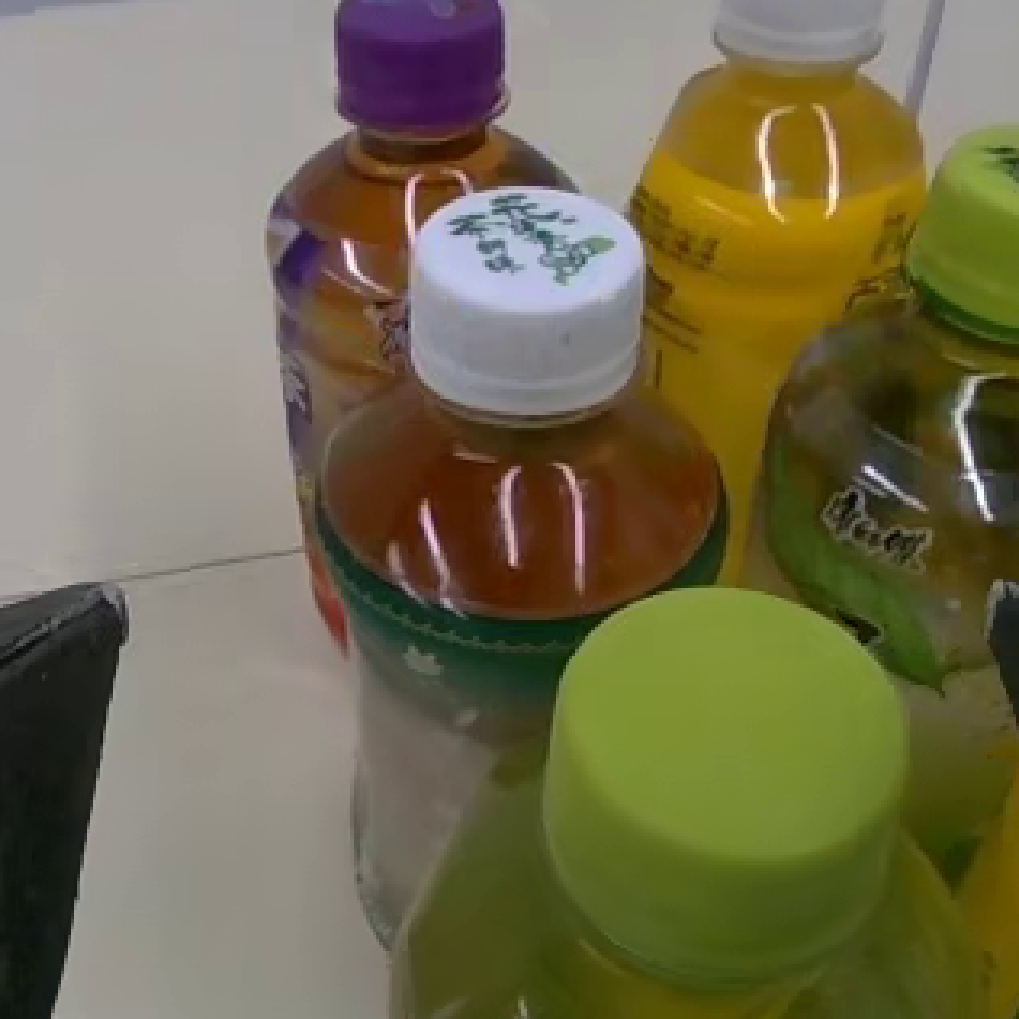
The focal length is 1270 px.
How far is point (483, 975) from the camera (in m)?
0.125
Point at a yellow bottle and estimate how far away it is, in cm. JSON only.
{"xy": [779, 197], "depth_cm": 23.0}
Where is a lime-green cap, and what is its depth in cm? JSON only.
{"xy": [728, 728], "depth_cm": 10.7}
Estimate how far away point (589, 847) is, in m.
0.107
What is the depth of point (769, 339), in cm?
24.4
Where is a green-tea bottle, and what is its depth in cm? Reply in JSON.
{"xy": [686, 1017], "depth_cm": 11.3}
